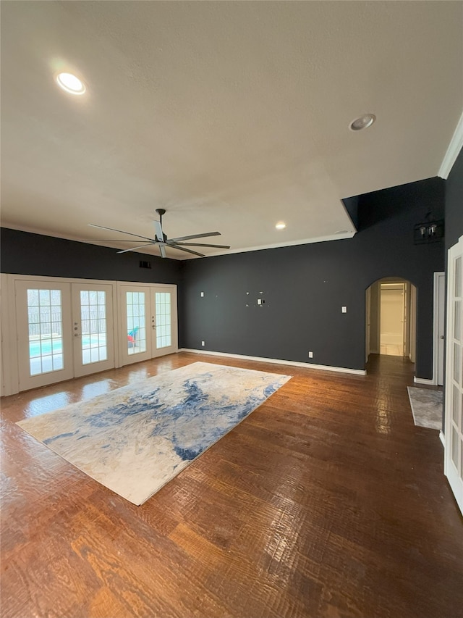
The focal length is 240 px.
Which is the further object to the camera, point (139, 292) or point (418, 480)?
point (139, 292)

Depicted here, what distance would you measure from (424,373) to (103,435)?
5370mm

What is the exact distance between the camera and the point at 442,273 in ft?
14.1

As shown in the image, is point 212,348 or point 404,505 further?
point 212,348

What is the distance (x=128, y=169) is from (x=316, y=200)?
2374mm

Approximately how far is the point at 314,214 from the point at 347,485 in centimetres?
352

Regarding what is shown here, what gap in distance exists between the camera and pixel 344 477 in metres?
2.15

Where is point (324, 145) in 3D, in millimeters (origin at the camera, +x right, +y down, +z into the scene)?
(811, -1420, 2092)

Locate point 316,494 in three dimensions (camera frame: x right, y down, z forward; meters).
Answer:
(0.70, 1.53, 1.98)

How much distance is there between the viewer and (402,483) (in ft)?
6.82

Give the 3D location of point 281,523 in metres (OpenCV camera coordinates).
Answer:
(0.36, 1.54, 1.72)

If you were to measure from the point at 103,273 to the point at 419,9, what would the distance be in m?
6.00

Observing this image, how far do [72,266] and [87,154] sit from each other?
3.65m

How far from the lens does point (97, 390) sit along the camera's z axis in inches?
173

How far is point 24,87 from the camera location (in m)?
1.46

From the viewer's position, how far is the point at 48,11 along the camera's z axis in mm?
1099

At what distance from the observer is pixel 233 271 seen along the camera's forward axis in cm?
664

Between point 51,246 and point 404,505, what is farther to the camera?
point 51,246

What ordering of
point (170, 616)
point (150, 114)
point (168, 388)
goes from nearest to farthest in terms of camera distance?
point (170, 616)
point (150, 114)
point (168, 388)

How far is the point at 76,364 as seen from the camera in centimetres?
514

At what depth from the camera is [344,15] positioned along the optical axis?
44.7 inches

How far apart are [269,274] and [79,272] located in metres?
4.37

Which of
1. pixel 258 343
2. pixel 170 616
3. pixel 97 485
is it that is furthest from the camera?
pixel 258 343
